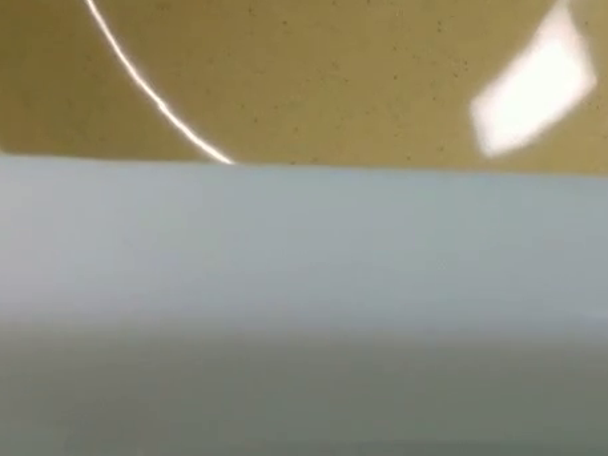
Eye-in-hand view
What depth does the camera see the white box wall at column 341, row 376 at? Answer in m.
0.131 m
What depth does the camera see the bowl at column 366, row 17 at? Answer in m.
0.360 m
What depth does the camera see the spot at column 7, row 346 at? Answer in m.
0.133 m
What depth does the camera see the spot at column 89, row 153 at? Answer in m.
0.326 m
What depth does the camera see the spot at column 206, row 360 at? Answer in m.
0.131 m
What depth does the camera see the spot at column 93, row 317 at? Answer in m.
0.130 m
